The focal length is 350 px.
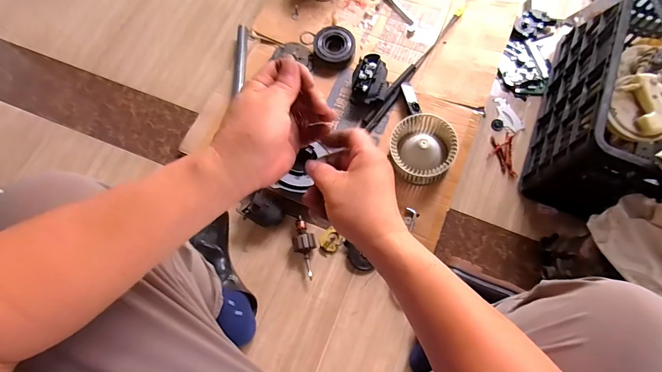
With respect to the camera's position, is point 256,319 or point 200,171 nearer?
point 200,171

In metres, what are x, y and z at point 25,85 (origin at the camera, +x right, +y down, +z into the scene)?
(-0.790, -0.261, 0.980)

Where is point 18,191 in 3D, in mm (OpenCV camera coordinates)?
(-286, 5, 346)

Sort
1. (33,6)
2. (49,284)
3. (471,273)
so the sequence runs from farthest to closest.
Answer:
1. (33,6)
2. (471,273)
3. (49,284)

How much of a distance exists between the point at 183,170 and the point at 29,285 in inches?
4.83

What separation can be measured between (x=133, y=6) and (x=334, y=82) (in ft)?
2.047

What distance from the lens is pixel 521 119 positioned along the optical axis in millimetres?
843

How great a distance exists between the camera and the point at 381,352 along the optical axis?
71.2cm

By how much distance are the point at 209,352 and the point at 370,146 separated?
0.265m

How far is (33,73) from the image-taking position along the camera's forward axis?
977mm

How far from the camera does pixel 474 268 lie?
2.226ft

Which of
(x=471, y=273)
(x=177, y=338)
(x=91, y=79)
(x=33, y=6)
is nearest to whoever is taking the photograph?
(x=177, y=338)

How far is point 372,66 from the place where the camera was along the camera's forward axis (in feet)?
2.702

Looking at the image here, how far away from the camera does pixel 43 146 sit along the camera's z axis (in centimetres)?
88.9

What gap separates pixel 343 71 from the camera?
0.891m

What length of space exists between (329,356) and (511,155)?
61.8cm

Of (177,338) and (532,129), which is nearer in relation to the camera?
(177,338)

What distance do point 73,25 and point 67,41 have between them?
5.7cm

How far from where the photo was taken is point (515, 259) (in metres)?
0.736

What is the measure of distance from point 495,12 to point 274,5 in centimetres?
59.6

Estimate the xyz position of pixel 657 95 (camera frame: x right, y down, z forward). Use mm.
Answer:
(544, -152, 536)

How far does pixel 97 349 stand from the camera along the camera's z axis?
1.062 ft
